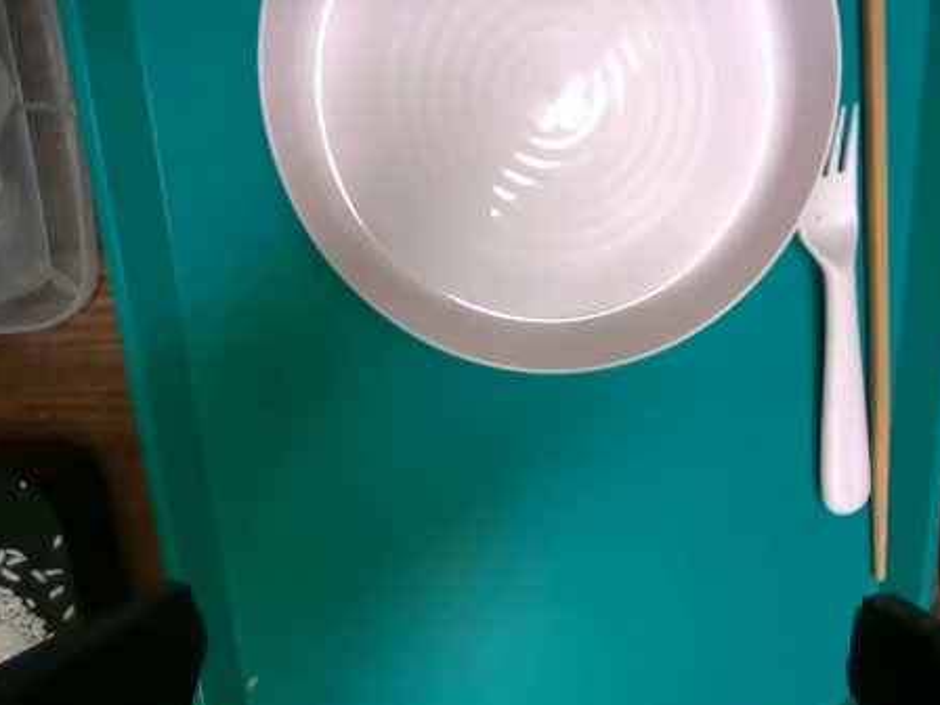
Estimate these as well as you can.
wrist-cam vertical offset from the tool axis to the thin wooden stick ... Up: 1.5 cm.
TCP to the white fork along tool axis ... 18.0 cm.
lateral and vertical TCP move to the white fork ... Right: 11.1 cm; up: 1.2 cm.
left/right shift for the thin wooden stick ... Right: 13.2 cm.
